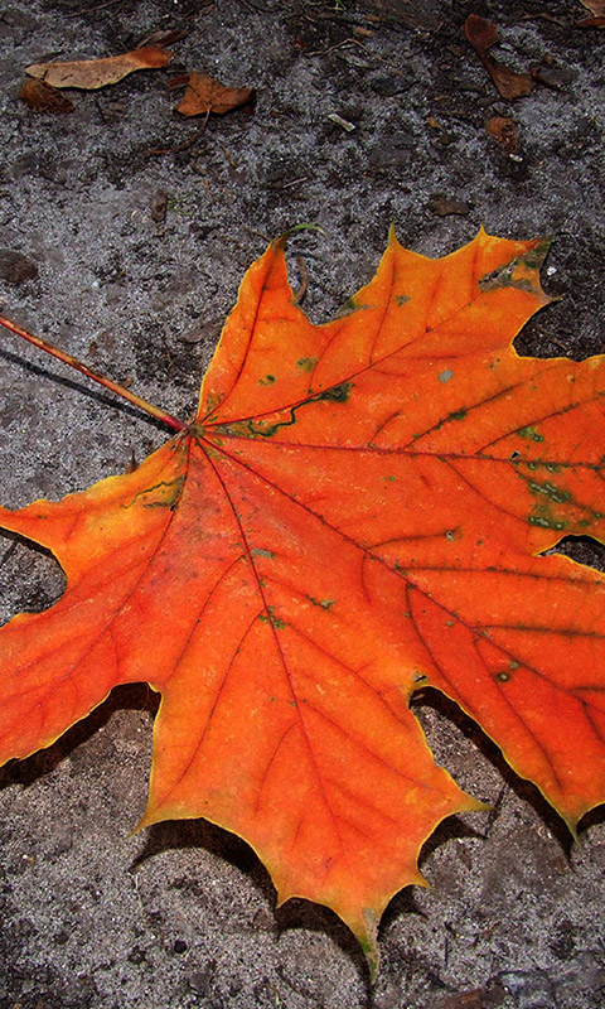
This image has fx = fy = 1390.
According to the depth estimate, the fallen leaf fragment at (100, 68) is 0.419 m from the camera.
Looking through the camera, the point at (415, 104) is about 0.413 m away.
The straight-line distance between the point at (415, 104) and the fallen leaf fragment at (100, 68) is 0.096 m.
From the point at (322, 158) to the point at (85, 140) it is 0.071 m.
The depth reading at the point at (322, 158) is 0.407 m.
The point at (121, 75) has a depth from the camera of 0.418 m.
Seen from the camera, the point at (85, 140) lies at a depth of 0.411 m.
